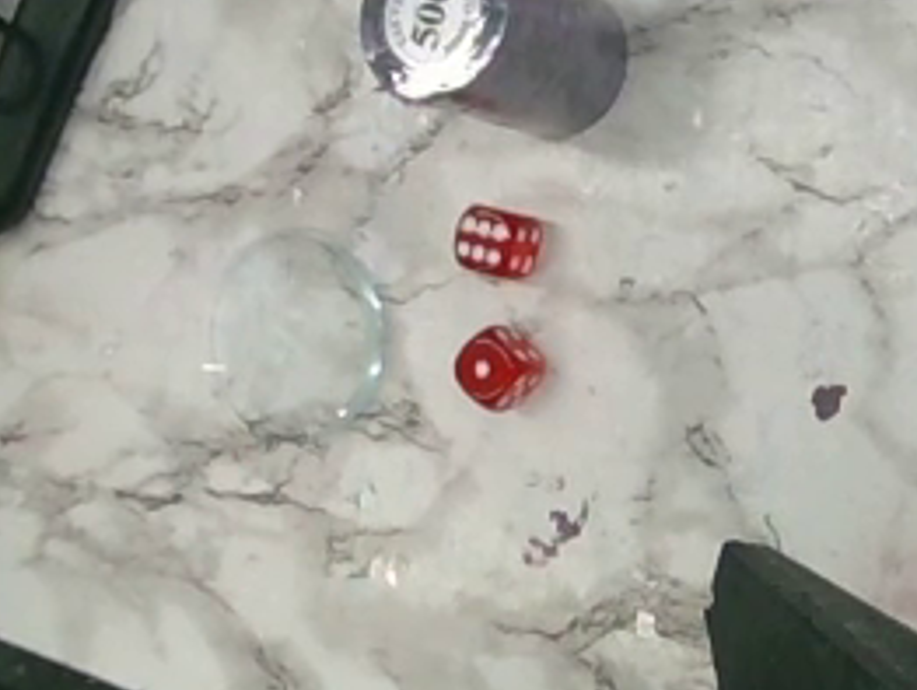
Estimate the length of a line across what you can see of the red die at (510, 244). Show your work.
Actual size ≈ 2.3 cm
Edges: (455, 234), (541, 251)
Size in pixels = √((541 − 455)² + (251 − 234)²) = 88 px
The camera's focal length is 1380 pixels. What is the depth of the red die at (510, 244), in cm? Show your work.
Distance = focal length × actual size / size in pixels = 1380 × 2.3 / 88 = 36.1 cm
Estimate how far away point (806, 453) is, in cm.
33.8
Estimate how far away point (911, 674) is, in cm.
10.3
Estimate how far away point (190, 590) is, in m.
0.454
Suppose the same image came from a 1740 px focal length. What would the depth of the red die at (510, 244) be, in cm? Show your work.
Distance = focal length × actual size / size in pixels = 1740 × 2.3 / 88 = 45.5 cm
